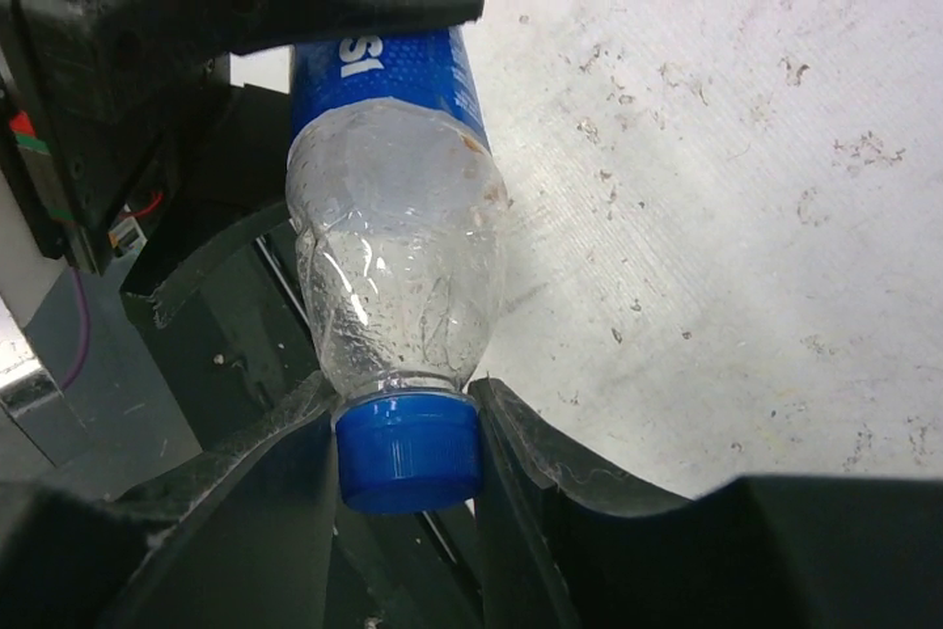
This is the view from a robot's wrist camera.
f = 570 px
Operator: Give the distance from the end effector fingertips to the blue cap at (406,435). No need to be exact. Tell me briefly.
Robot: roughly 4 centimeters
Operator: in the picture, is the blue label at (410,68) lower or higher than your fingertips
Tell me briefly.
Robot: In the picture, the blue label at (410,68) appears higher than the fingertips.
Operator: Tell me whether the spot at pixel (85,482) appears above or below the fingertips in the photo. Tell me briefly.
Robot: The spot at pixel (85,482) appears below the fingertips in the photo.
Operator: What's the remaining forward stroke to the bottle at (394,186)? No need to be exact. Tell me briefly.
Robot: Around 2 centimeters forward.
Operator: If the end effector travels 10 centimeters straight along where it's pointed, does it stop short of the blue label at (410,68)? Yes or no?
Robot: no
